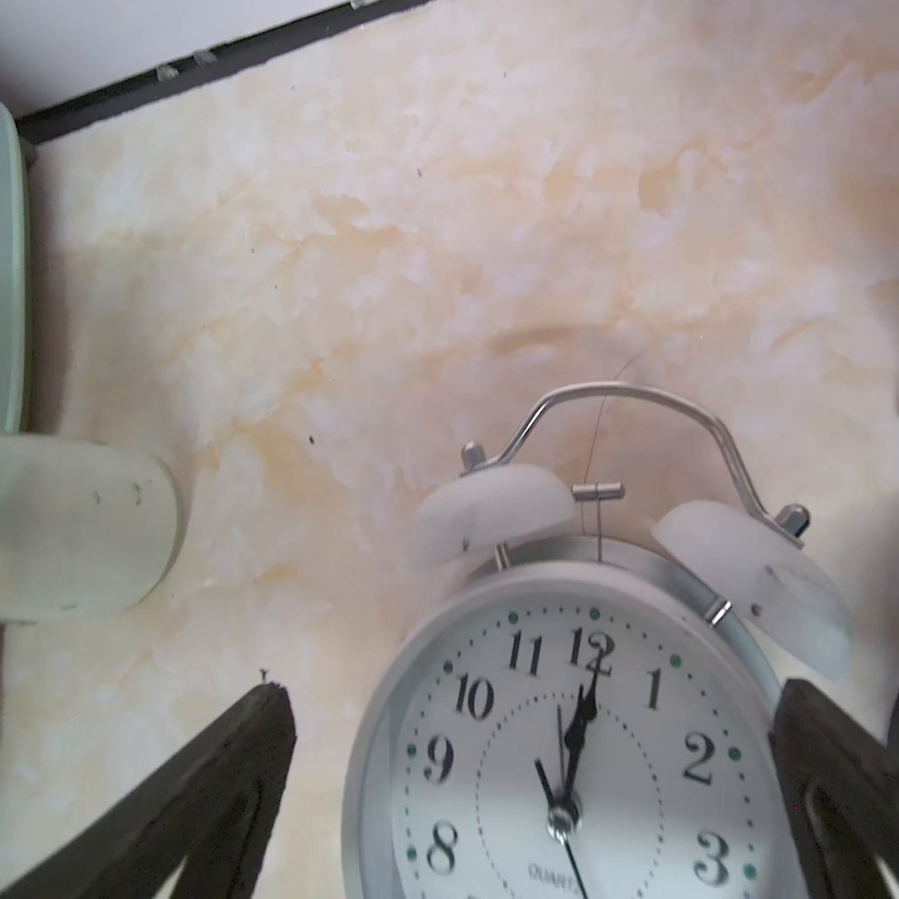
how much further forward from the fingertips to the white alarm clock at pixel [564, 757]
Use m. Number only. 0.007
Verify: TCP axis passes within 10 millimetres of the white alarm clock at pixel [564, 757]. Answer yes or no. No
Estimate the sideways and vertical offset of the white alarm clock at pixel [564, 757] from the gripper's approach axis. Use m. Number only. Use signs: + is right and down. (0.009, 0.023)
